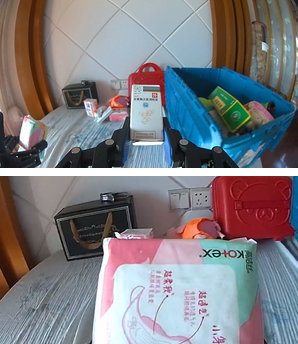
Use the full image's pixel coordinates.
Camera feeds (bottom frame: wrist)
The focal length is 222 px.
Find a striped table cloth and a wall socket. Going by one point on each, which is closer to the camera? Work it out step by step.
Striped table cloth: at (40, 311), depth: about 52.7 cm
Wall socket: at (190, 198), depth: about 80.4 cm
Comparison: 52.7 < 80.4
Closer: striped table cloth
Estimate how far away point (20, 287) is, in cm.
63.5
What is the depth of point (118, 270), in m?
0.090
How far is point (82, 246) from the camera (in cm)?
73.6
